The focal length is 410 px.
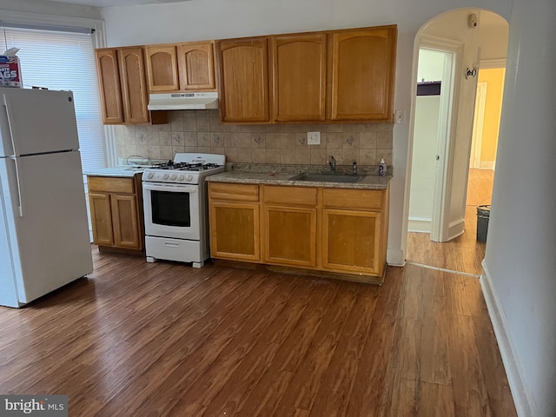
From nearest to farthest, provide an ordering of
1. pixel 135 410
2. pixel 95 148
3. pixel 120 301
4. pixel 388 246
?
pixel 135 410 → pixel 120 301 → pixel 388 246 → pixel 95 148

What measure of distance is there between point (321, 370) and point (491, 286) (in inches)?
63.6

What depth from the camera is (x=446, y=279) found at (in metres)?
3.68

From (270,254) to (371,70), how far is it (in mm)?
1848

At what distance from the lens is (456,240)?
4797mm

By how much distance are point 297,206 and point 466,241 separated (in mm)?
2334

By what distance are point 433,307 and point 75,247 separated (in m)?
3.04

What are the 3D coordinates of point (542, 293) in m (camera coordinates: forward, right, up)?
(1.83, 1.18, -0.38)

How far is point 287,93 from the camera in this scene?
3730 mm

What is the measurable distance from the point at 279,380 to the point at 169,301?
4.47 ft

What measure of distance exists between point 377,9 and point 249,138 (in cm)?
170

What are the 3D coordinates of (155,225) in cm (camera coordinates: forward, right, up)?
(411, -123, -17)

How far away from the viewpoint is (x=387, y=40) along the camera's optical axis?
11.0ft

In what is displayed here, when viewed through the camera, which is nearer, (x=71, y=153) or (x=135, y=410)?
(x=135, y=410)

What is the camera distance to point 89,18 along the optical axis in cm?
450

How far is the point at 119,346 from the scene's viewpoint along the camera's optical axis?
266 cm

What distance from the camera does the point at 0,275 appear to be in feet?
10.4

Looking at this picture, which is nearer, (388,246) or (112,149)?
(388,246)

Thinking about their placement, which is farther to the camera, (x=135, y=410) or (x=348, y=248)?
(x=348, y=248)

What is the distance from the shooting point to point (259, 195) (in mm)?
3752

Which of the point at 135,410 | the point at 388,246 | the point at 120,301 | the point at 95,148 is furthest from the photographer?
the point at 95,148

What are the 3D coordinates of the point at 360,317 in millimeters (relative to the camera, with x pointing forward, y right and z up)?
(3004, 609, -801)

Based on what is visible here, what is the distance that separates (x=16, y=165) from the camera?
9.86ft
